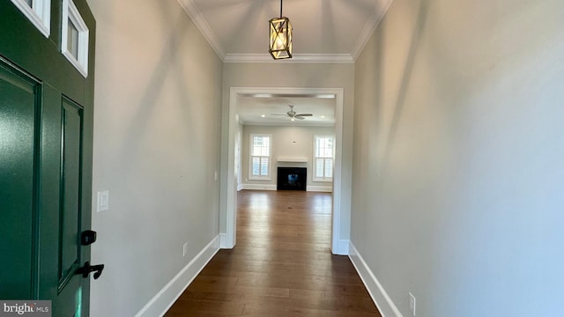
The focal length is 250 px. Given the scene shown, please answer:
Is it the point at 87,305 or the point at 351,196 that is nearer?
the point at 87,305

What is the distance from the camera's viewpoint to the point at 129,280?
1725 millimetres

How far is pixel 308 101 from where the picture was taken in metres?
6.51

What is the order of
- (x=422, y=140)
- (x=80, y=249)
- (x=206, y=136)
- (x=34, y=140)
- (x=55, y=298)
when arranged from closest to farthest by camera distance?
(x=34, y=140), (x=55, y=298), (x=80, y=249), (x=422, y=140), (x=206, y=136)

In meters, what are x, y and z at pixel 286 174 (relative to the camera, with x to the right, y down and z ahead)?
(0.21, 0.69, 10.72)

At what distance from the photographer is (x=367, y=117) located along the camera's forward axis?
9.46 feet

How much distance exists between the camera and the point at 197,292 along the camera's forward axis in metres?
2.50

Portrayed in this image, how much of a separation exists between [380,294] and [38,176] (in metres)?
2.51

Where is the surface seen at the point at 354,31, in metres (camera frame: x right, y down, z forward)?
(0.83, -1.46, 2.89)

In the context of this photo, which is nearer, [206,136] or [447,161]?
[447,161]

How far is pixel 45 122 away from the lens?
68 centimetres

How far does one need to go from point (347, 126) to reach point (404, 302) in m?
2.33

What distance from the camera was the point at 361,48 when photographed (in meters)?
3.13

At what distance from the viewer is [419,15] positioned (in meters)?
1.70

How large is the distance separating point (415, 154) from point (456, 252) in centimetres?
69

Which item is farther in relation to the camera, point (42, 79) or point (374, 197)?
point (374, 197)

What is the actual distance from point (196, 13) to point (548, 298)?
3.15m

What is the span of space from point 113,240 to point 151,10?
1658 mm

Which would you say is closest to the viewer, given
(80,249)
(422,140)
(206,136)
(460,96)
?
(80,249)

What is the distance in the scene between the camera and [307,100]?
21.0 ft

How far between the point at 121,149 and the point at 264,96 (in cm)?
249

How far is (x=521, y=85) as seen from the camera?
2.94 feet

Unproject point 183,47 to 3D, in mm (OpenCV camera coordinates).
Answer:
(-956, -1076, 2451)
